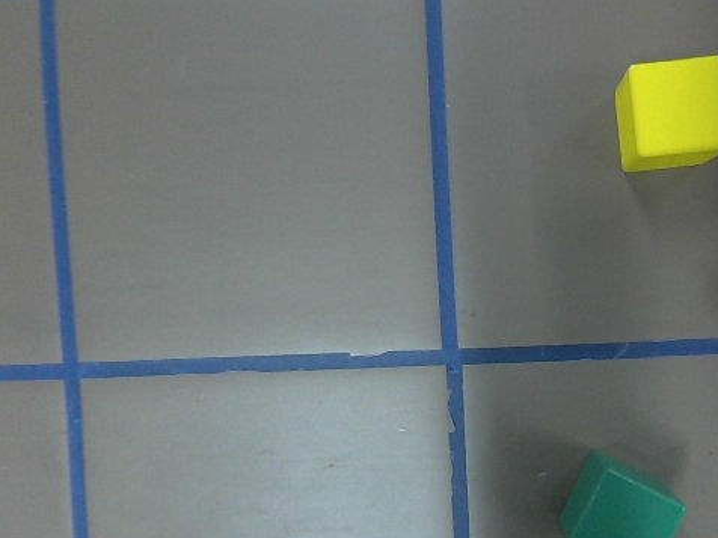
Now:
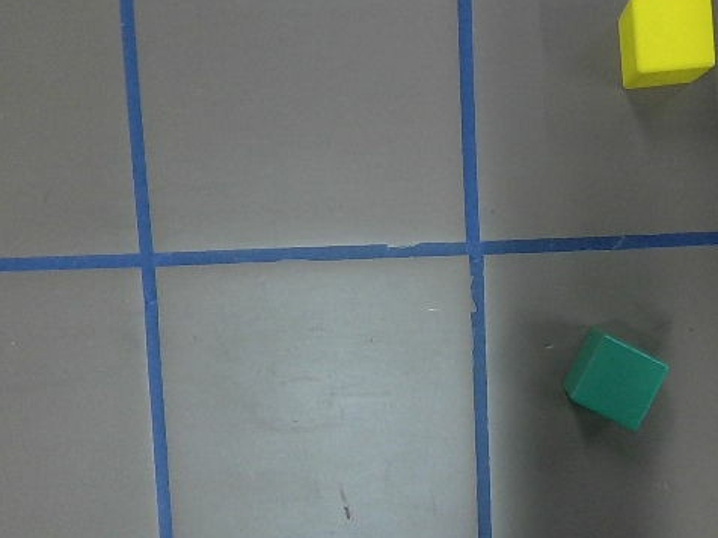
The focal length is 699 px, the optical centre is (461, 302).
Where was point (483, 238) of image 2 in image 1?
[462, 346]
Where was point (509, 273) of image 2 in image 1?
[492, 387]
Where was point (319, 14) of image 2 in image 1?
[271, 90]
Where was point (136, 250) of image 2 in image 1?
[58, 360]
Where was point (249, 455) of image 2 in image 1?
out of view
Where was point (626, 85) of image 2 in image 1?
[626, 168]
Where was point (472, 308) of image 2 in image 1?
[450, 427]
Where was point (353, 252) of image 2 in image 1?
[310, 362]
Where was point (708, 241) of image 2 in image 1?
out of view
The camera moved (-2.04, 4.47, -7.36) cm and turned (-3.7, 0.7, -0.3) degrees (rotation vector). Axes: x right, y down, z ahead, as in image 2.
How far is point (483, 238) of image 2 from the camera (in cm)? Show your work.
Match in image 1: (462, 346)
Lens distortion: small
Without the rotation = (462, 346) rotated by (3.7, -0.7, 0.3) degrees = (453, 301)
Shift in y = 301 - 238 = 63 px
Pixels from centre = 301 - 302 = -1 px
Depth = (focal length * move down - pixels from centre * move ahead) / shift = (699 * 4.47 - (-1) * (-7.36)) / 63 = (3124.53 - 7.36) / 63 = 3117.17 / 63 = 49.5 cm
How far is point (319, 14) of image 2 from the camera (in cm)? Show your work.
Match in image 1: (271, 90)
Lens distortion: small
Without the rotation = (271, 90) rotated by (3.7, -0.7, 0.3) degrees = (259, 38)
Shift in x = 259 - 319 = -60 px
Pixels from centre = 259 - 461 = -202 px
Depth = (focal length * move right - pixels from centre * move ahead) / shift = (699 * (-2.04) - (-202) * (-7.36)) / (-60) = (-1425.96 - 1486.72) / (-60) = -2912.68 / (-60) = 48.5 cm
